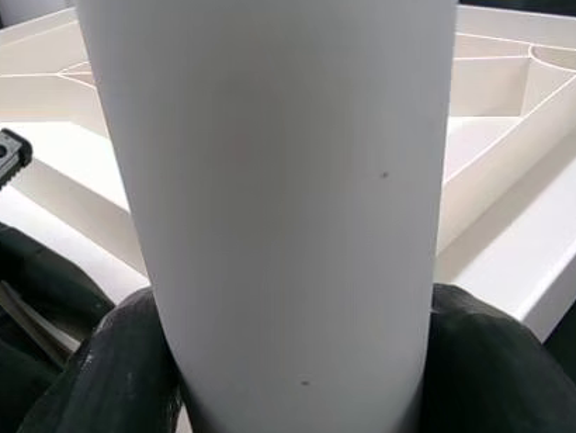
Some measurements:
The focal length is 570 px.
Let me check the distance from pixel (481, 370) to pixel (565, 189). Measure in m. 0.213
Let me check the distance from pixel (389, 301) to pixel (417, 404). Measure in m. 0.020
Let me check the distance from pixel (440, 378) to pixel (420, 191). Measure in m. 0.026
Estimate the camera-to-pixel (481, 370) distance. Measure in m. 0.066
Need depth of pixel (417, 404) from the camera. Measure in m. 0.073
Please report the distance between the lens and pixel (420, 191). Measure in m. 0.060
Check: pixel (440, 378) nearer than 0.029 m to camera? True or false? false
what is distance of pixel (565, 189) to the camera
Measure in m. 0.253
